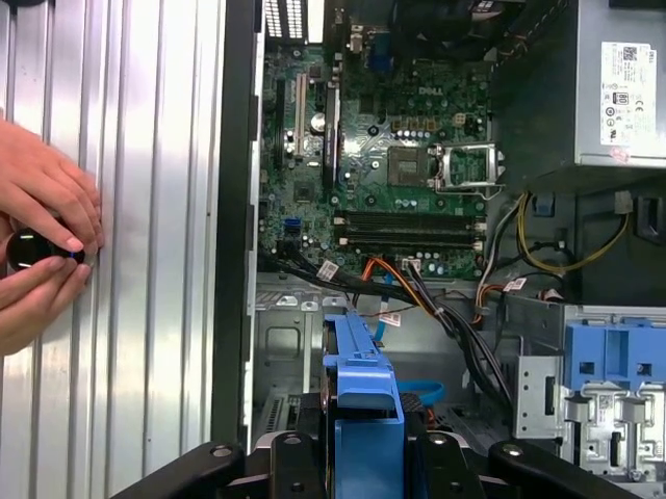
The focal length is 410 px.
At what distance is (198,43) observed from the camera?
1.489 feet

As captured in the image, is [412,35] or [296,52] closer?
[412,35]

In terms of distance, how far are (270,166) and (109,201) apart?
0.595 ft

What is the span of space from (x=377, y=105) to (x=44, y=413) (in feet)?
1.61

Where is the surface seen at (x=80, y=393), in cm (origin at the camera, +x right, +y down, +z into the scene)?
(-27.2, 15.2, 44.5)

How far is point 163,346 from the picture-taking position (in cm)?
44.9

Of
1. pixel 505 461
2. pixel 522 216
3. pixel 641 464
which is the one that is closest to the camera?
pixel 505 461

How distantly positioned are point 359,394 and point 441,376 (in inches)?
14.33

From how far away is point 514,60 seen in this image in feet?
1.33

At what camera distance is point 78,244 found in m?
0.39

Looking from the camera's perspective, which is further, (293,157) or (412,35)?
(293,157)

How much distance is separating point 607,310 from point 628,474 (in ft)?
0.42

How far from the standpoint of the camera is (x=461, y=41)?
0.37 meters

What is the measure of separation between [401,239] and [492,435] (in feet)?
0.70

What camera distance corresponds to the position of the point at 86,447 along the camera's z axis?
1.459 ft

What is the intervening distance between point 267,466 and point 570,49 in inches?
14.19

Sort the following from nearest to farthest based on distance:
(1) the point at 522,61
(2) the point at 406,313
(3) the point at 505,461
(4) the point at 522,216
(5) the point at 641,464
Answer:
(3) the point at 505,461
(5) the point at 641,464
(1) the point at 522,61
(4) the point at 522,216
(2) the point at 406,313

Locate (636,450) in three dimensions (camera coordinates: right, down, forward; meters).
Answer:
(0.230, 0.148, 0.307)

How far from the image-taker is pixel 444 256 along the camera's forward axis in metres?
0.44

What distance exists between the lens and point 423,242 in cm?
43.4

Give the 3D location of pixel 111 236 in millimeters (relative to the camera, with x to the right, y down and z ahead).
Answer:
(-239, -19, 449)

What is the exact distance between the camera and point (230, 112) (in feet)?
0.92

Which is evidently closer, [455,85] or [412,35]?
[412,35]
